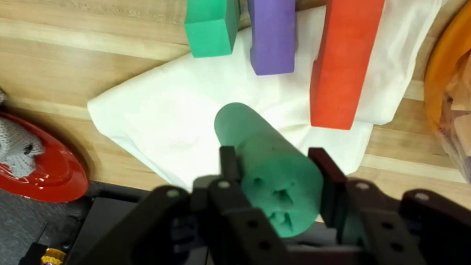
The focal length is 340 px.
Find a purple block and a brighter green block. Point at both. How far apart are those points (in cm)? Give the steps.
Purple block: at (273, 31), depth ≈ 30.5 cm
Brighter green block: at (211, 18), depth ≈ 28.4 cm
Gap in the image plane ≈ 5.7 cm
Depth gap = 30.5 − 28.4 = 2.1 cm
Distance = √(gap in the image plane² + depth gap²) = √(5.7² + 2.1²) = 6.1 cm
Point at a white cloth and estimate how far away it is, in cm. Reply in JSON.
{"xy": [158, 113], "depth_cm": 43.0}
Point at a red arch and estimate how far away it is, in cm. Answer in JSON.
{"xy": [346, 59], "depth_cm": 26.7}
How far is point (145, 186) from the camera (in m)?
0.61
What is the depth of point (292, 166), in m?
0.14
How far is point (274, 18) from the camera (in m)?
0.30
